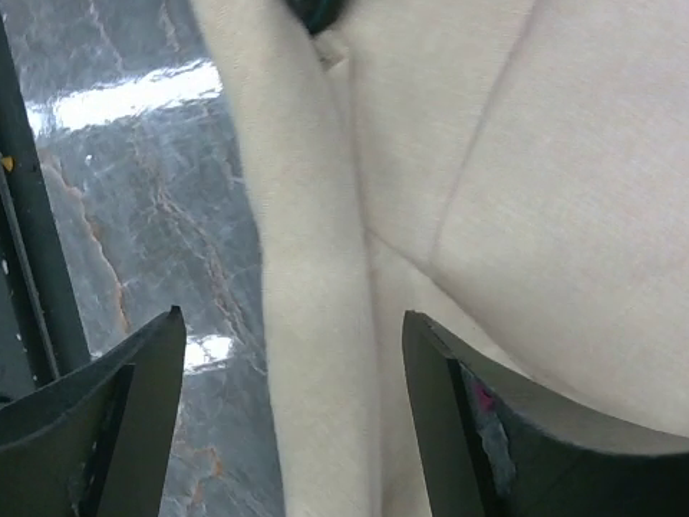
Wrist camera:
<question>From this vantage point, how far off is point (x=127, y=398)? A rough figure will do.</question>
<answer>About 4 in</answer>
<question>Who's closer to the camera, point (x=27, y=148) or point (x=134, y=466)?</question>
<answer>Point (x=134, y=466)</answer>
<question>How much is the distance from point (x=127, y=398) to point (x=282, y=464)? A rough figure will do.</question>
<answer>About 5 in</answer>
<question>What distance separates point (x=27, y=148) from point (x=134, y=466)? A rough figure will do.</question>
<answer>About 7 in</answer>
<question>I want to know how far point (x=282, y=464) is from the camera. A rough figure will do.</question>
<answer>About 9 in</answer>
<question>Find the distance between point (x=261, y=170) and the camera. A rough figure will do.</question>
<answer>About 8 in</answer>
